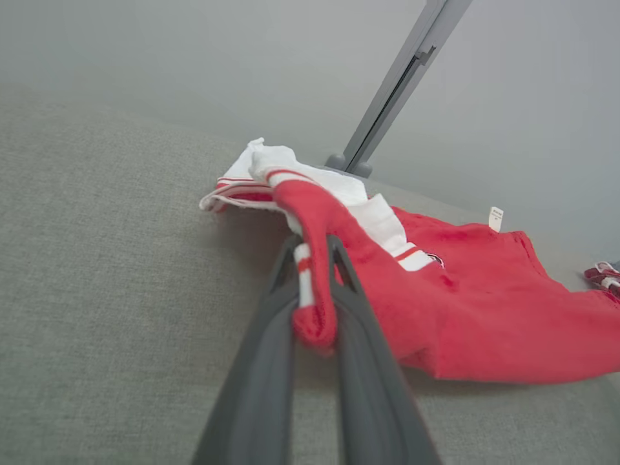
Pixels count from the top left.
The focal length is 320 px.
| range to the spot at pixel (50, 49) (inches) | 21.0 |
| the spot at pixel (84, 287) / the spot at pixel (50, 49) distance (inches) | 23.1 |
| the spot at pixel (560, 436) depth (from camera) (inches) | 9.5 |
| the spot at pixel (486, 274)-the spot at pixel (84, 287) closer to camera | spot at pixel (84, 287) |
